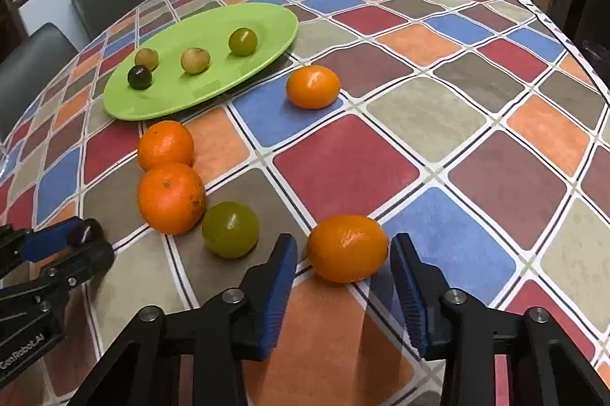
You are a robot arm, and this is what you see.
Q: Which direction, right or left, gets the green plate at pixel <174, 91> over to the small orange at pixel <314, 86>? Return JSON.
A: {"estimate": "right"}
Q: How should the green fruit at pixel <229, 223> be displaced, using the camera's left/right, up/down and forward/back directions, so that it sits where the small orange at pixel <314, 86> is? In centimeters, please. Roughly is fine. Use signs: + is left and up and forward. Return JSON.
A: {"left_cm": -3, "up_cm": 8, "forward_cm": 6}
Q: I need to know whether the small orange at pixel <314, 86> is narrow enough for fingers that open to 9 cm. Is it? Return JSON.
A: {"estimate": true}
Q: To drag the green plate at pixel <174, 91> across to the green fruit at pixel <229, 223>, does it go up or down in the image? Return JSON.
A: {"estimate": "down"}
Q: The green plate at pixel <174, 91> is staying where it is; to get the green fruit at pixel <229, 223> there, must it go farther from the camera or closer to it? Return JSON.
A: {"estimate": "farther"}
